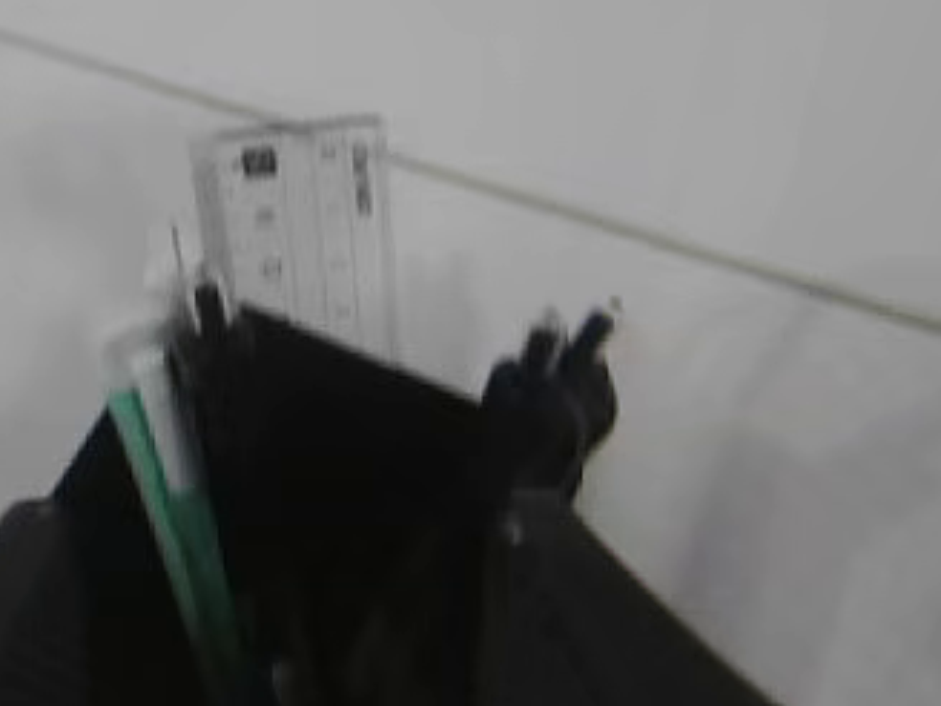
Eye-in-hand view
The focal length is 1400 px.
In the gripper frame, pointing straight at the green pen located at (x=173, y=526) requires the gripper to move down.
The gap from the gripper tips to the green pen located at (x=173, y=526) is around 0.12 meters.
